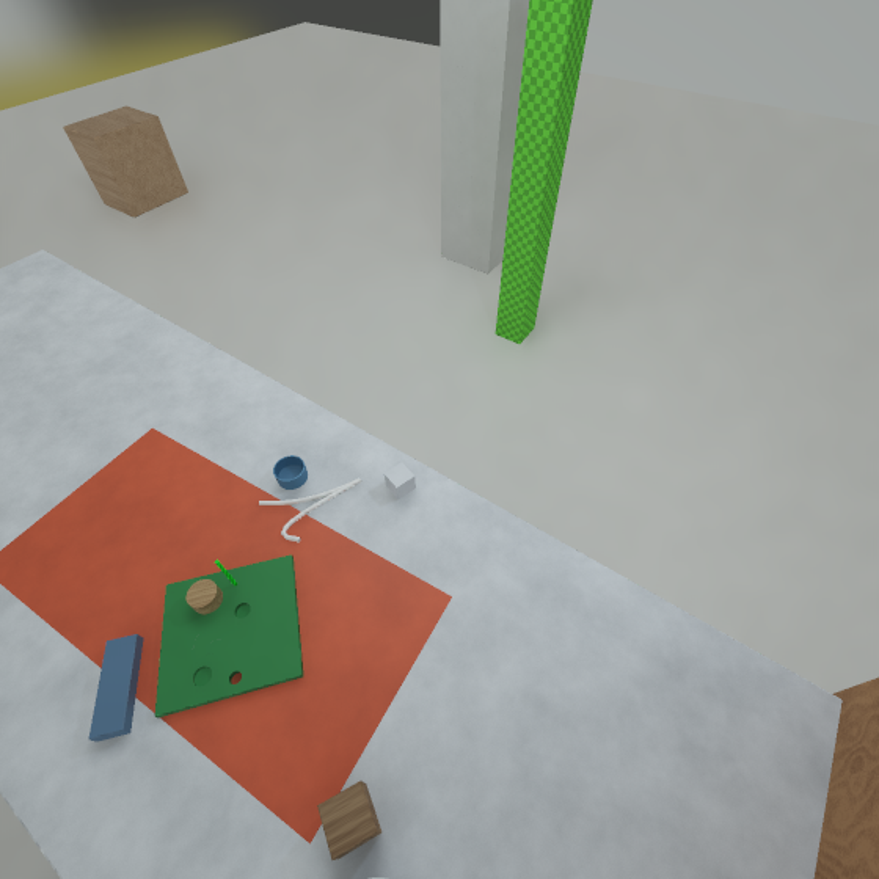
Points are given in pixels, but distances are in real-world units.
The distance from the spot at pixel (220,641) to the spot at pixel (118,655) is 4 inches.
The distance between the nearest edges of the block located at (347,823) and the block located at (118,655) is 8 inches.
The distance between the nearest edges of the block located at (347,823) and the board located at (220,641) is 4 inches.
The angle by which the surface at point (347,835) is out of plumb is 90°.
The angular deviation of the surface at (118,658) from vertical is 90°.
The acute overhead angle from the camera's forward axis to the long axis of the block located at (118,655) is 13°.
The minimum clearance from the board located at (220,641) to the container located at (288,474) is 4 inches.
